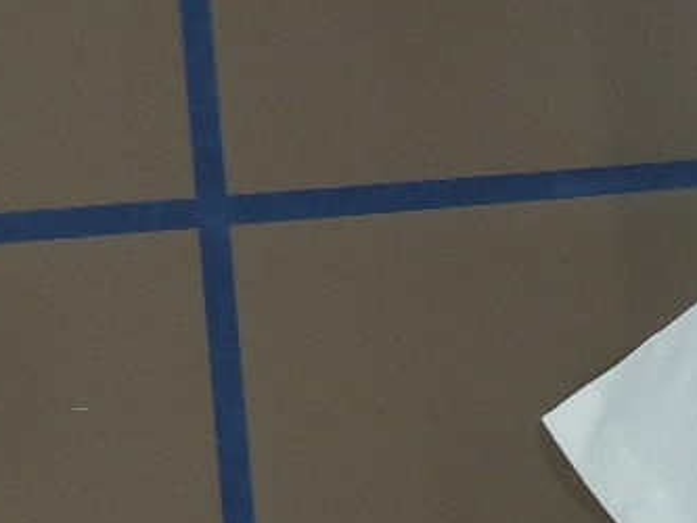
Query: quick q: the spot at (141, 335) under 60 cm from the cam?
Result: yes
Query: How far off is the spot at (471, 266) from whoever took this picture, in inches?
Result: 12.8 in
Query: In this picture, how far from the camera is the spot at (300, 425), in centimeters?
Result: 31.6 cm
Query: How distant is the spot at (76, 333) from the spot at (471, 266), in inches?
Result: 5.0 in
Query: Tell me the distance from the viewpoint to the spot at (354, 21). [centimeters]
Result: 33.7 cm
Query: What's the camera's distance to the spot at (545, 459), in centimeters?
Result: 31.5 cm
